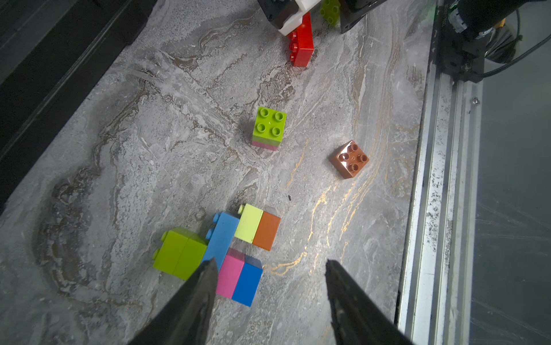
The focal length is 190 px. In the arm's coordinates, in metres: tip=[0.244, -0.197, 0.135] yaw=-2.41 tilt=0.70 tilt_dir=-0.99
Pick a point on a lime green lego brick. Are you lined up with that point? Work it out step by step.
Lime green lego brick: pixel (251, 213)
Spot straight below the gripper: (260, 241)
Offset right in the picture ≈ -0.009 m
Offset up in the picture ≈ 0.024 m
Picture right, in the arm's axes = (cos(yaw), sin(yaw)) = (cos(-2.41), sin(-2.41)) = (-0.744, -0.668)
Picture up, in the arm's axes = (-sin(yaw), cos(yaw)) = (0.668, -0.744)
Move = offset right · picture right + offset up · picture up = -0.009 · (-0.744, -0.668) + 0.024 · (0.668, -0.744) = (0.023, -0.012) m
Goal = tip + move = (0.244, -0.197) + (0.023, -0.012) = (0.267, -0.209) m
Length of the move = √(0.023² + (-0.012)²) = 0.026 m
Lined up (within 0.02 m)? 0.026 ≥ 0.02, so no
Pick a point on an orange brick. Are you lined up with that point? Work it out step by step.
Orange brick: pixel (268, 224)
Spot straight below the gripper: (260, 241)
Offset right in the picture ≈ 0.008 m
Offset up in the picture ≈ 0.015 m
Picture right, in the arm's axes = (cos(yaw), sin(yaw)) = (cos(-2.41), sin(-2.41)) = (-0.744, -0.668)
Picture up, in the arm's axes = (-sin(yaw), cos(yaw)) = (0.668, -0.744)
Move = offset right · picture right + offset up · picture up = 0.008 · (-0.744, -0.668) + 0.015 · (0.668, -0.744) = (0.004, -0.017) m
Goal = tip + move = (0.244, -0.197) + (0.004, -0.017) = (0.248, -0.214) m
Length of the move = √(0.004² + (-0.017)²) = 0.017 m
Lined up (within 0.02 m)? 0.017 < 0.02, so yes
